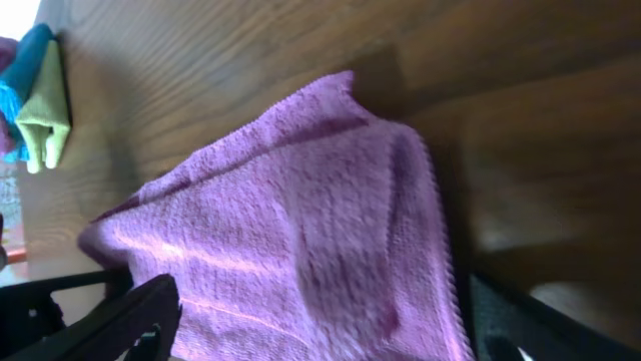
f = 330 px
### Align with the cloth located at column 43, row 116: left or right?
left

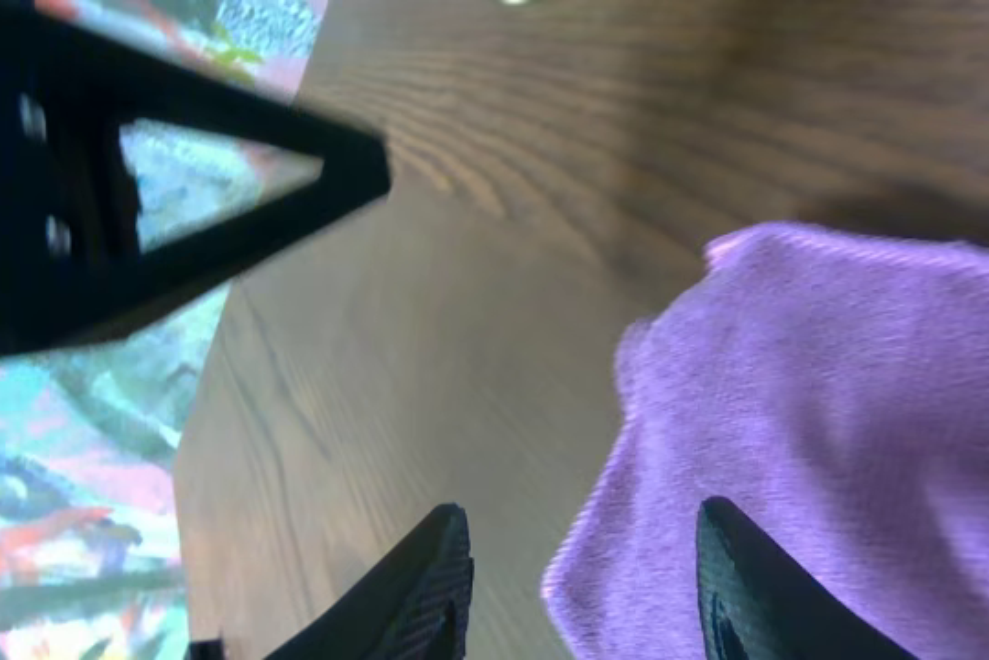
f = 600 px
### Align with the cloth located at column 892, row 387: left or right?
right

